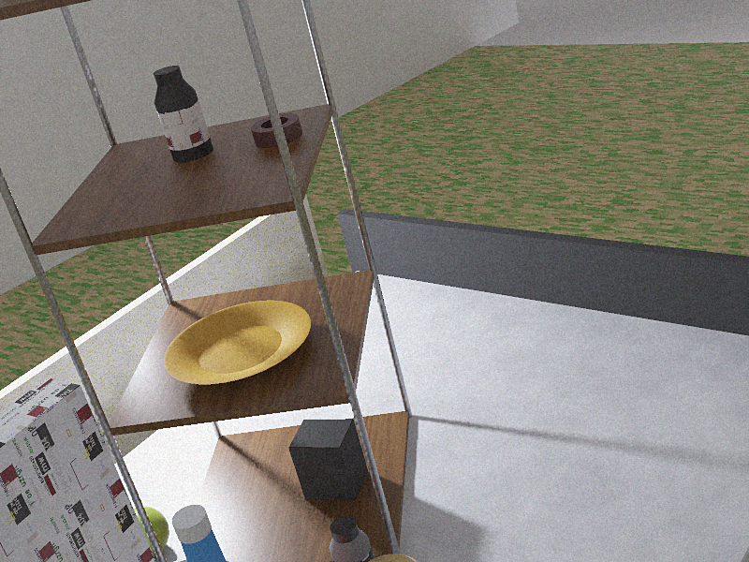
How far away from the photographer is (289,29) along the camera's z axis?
4.919m

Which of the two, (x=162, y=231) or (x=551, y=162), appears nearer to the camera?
(x=162, y=231)

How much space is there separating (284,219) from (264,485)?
2.058 ft

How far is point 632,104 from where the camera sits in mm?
4494

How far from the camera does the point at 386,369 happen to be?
5.084 ft

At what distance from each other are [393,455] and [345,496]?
0.099 metres

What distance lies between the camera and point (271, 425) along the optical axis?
1.484 m

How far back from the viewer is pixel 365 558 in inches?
44.10

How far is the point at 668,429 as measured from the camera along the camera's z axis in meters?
1.281

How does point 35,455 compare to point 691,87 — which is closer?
point 35,455

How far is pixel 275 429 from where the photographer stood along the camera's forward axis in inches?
57.28

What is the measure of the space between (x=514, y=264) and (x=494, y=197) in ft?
7.747

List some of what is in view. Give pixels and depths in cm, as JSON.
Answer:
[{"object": "box", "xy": [329, 459], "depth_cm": 125.2}]

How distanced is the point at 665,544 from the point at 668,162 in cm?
297.8

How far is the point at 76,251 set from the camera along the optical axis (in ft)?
14.353

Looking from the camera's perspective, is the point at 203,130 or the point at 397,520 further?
the point at 397,520

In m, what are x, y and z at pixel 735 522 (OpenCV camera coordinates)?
(0.403, 0.269, 1.120)

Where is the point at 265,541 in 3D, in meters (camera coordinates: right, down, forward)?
(-0.136, 0.324, 1.247)
